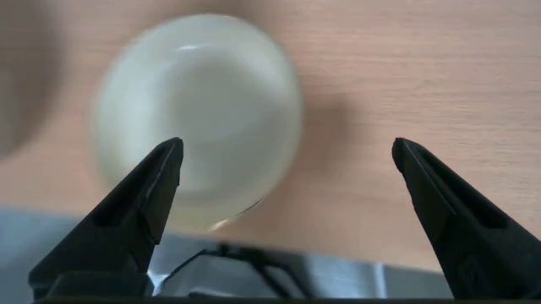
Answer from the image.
Looking at this photo, what's the depth of the spot at pixel 458,24? Report lengths in inches. Answer: approximately 6.5 inches
Looking at this photo, what's the depth of the spot at pixel 483,47? Report lengths in inches. Answer: approximately 6.3 inches
Looking at this photo, what's the depth of the spot at pixel 221,219? Report lengths in inches. Answer: approximately 6.3 inches
Looking at this photo, what's the depth of the spot at pixel 156,128? Report lengths in inches. Answer: approximately 7.2 inches
